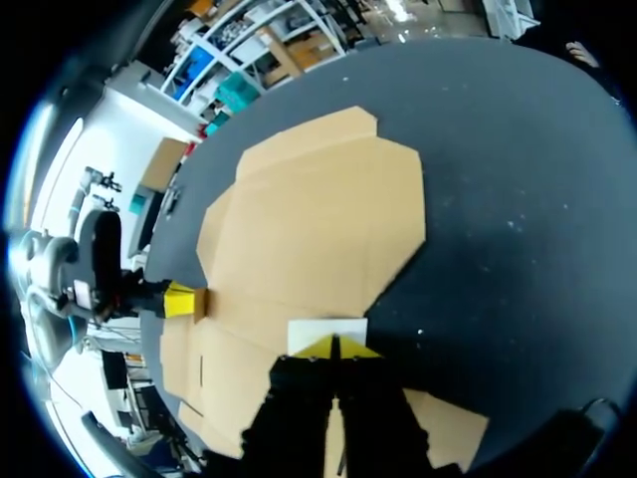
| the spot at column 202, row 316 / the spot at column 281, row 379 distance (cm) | 19 |
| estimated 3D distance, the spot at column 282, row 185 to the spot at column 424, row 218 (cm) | 13 |
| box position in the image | column 318, row 220 |
